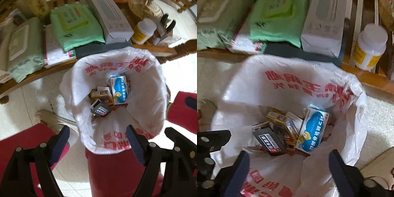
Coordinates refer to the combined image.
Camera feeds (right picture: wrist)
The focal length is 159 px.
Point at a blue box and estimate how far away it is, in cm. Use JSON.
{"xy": [312, 132], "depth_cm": 38.2}
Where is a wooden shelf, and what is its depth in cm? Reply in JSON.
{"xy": [388, 83], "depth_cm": 25.9}
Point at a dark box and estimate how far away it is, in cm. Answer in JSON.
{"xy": [269, 142], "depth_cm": 38.0}
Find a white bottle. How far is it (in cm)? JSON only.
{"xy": [369, 47], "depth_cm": 20.2}
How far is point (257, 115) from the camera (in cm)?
37.0
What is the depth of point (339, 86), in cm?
24.4
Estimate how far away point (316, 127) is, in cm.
37.9
